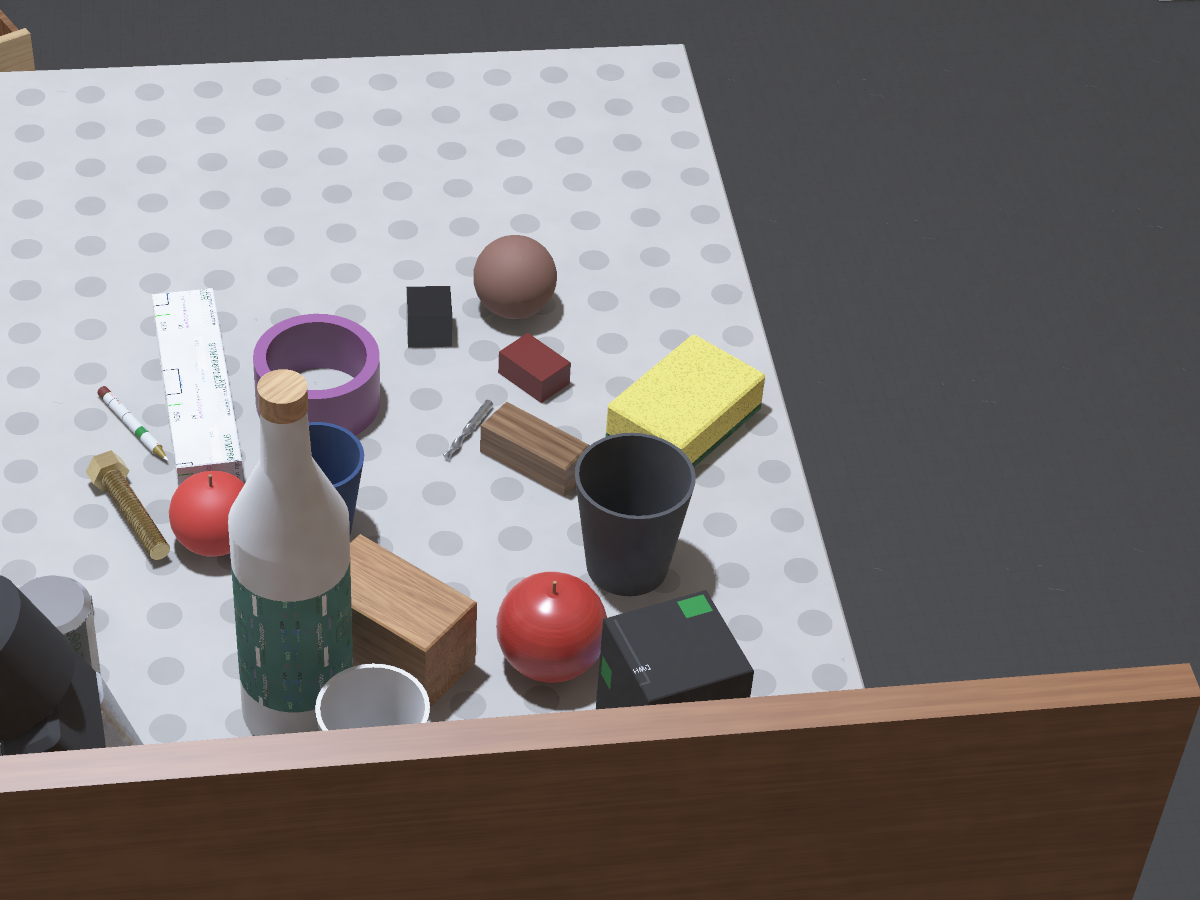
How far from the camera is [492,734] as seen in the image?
111.6 cm

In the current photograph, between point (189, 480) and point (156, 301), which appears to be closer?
point (189, 480)

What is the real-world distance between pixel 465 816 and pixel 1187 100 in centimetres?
272.8

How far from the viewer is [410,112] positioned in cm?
219.6

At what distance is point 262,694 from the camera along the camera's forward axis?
1658mm

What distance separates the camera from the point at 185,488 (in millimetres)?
1786

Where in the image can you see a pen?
(131, 421)

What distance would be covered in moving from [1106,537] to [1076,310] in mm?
408

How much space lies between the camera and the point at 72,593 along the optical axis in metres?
1.603

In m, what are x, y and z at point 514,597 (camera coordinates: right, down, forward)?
(-0.058, 0.101, 1.716)

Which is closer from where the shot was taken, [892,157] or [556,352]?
[556,352]

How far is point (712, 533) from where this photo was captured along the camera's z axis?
6.087 ft

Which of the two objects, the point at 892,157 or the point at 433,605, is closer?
the point at 433,605

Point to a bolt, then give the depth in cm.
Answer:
(115, 482), 183.4 cm

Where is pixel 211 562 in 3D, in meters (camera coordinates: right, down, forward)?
(-0.280, 0.081, 1.808)

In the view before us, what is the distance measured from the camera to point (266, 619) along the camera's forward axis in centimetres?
160.1

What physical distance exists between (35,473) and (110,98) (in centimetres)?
45.9

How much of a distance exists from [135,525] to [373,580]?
0.670 feet

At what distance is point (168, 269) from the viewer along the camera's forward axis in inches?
79.99
